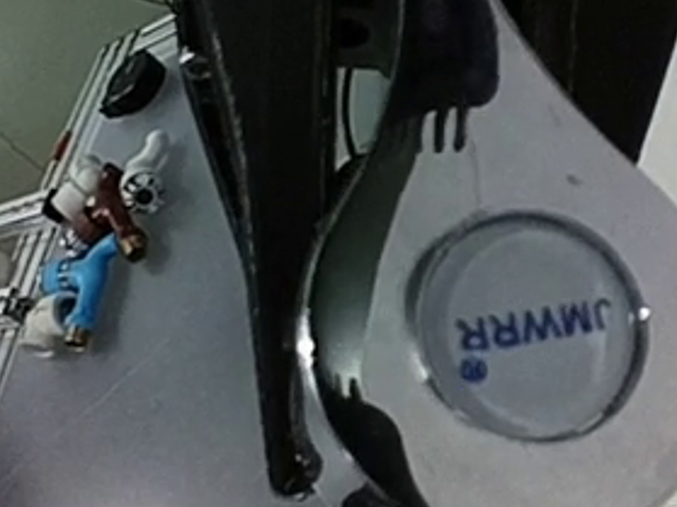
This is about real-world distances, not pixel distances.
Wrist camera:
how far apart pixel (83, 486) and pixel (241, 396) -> 6.7 inches
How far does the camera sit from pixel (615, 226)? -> 2.8 inches
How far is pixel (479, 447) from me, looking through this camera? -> 2.8 inches
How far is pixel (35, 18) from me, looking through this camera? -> 67.0 inches
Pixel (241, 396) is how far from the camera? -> 22.3 inches
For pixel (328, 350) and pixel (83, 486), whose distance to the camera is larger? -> pixel (83, 486)
